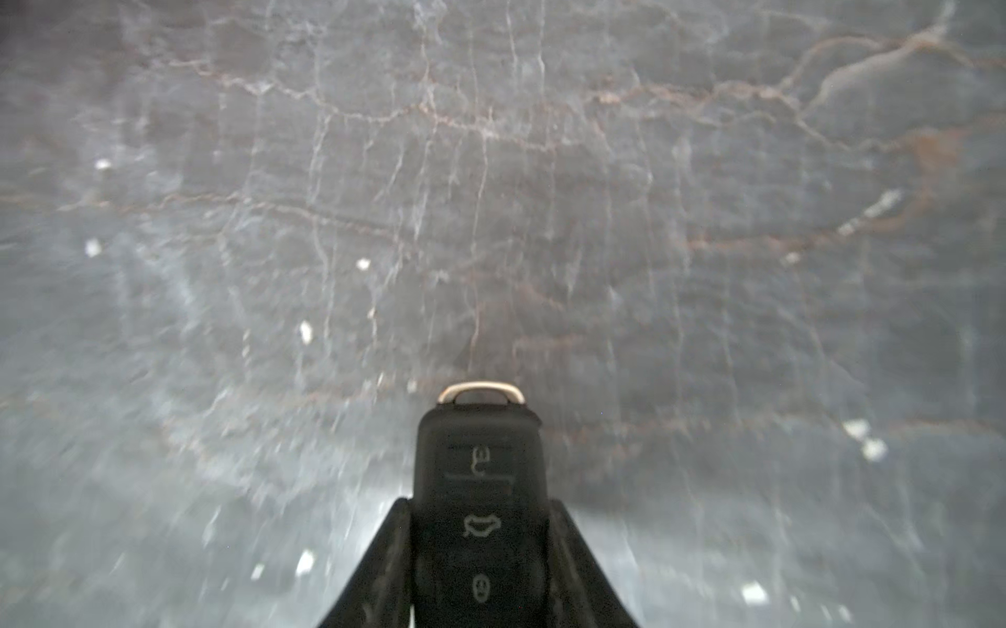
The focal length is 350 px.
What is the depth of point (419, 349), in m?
0.105
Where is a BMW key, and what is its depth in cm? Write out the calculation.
Pixel: (480, 500)
Endpoints: (413, 504), (547, 504)
Size in the image = 547 - 413 = 134 px
Actual size ≈ 3.1 cm
Distance = focal length · actual size / size in the image = 350 · 3.1 / 134 = 8.1 cm
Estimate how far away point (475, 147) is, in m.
0.100
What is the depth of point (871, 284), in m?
0.096
